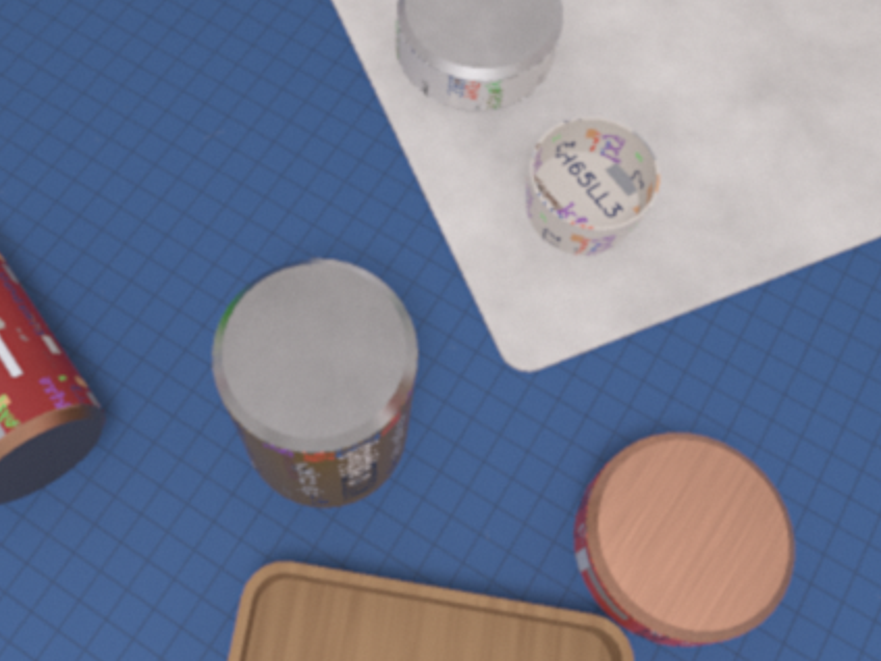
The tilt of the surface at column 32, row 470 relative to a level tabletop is 90 deg.
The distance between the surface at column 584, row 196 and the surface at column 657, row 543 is 17.6 cm.
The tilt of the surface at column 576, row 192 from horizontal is 0 deg.
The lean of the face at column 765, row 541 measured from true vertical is 90 deg.
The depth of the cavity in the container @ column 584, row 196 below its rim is 2.7 cm.
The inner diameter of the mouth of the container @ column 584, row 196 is 5.8 cm.
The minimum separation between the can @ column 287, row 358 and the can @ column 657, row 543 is 8.1 cm.
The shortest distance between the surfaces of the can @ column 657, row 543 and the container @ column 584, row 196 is 9.7 cm.
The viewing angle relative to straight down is 21 deg.
